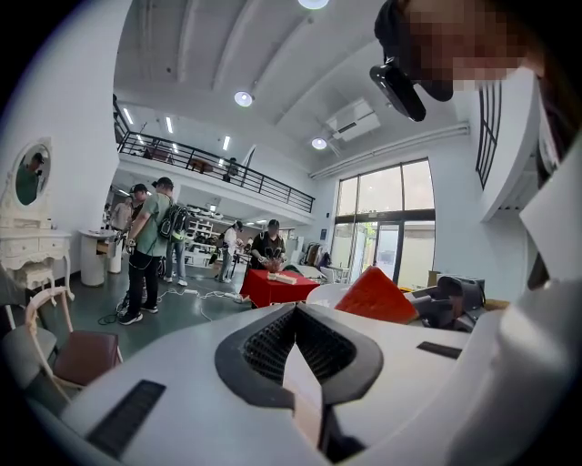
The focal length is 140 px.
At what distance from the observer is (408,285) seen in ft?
8.580

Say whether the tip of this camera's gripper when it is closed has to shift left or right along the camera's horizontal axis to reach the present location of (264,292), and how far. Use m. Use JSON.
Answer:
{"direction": "left", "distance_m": 0.269}

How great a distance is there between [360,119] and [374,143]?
847 millimetres

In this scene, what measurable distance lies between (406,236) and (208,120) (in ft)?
20.602

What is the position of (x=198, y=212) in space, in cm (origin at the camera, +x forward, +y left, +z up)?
(307.9, 232.4, 56.3)

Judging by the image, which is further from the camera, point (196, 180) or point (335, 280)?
point (335, 280)

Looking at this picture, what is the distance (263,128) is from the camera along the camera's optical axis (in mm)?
3723

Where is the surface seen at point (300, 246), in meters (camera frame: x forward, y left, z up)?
(4.820, -0.325, -0.398)

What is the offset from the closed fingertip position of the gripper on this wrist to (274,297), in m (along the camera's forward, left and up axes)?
(1.130, 0.170, -0.537)

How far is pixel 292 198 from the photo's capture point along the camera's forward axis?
15.333 feet

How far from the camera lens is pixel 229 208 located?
435.6cm

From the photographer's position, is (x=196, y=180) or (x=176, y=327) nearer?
(x=176, y=327)

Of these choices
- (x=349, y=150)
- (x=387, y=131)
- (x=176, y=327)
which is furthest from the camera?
(x=349, y=150)

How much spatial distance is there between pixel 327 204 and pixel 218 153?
15.037 ft

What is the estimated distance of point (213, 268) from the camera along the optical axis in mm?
3411

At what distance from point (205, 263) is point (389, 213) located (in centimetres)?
522.7

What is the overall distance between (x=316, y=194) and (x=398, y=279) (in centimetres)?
383.0

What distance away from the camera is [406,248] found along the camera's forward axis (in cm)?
282.2

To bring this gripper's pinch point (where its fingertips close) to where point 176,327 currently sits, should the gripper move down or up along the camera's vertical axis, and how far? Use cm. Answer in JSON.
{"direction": "down", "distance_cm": 88.3}

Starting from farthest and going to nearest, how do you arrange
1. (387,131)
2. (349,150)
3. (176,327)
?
(349,150)
(387,131)
(176,327)

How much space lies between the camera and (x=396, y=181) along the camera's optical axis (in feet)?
10.357

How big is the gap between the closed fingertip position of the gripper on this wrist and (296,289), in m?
1.389

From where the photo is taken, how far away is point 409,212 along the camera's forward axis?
9.217 feet

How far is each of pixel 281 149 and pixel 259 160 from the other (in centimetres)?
83.0

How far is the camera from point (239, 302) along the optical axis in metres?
1.970

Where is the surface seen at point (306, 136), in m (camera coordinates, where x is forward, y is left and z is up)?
(4.062, -0.524, 3.291)

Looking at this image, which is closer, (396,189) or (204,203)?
(396,189)
